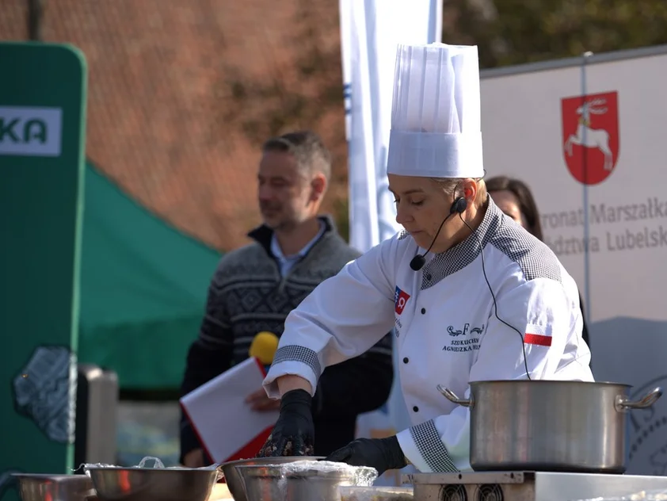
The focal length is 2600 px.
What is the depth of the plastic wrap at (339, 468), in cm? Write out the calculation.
Endpoints: (280, 466), (376, 478)
True size ≈ 19.4 cm
Apparent size = sqrt((376 - 280)^2 + (478 - 466)^2) = 97 px
Distance = focal length * true size / apparent size = 2600 * 19.4 / 97 = 520.0 cm
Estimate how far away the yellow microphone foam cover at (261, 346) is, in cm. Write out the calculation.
Endpoints: (272, 332), (260, 364)
True size ≈ 11.1 cm
Apparent size = sqrt((272 - 260)^2 + (364 - 332)^2) = 34 px
Distance = focal length * true size / apparent size = 2600 * 11.1 / 34 = 848.8 cm
